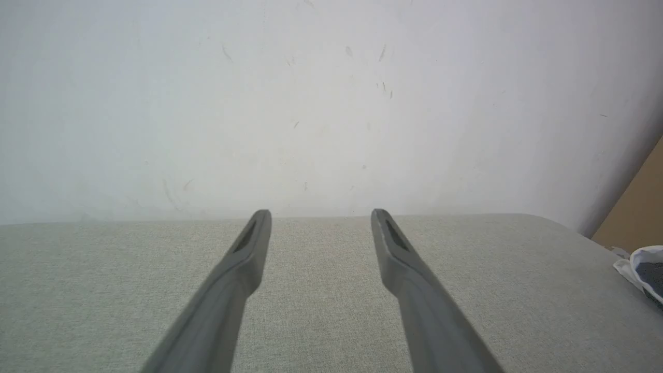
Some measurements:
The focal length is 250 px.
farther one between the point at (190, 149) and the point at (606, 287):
point at (190, 149)
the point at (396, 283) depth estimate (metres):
0.076
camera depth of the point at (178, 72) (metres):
0.397
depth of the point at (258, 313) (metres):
0.233
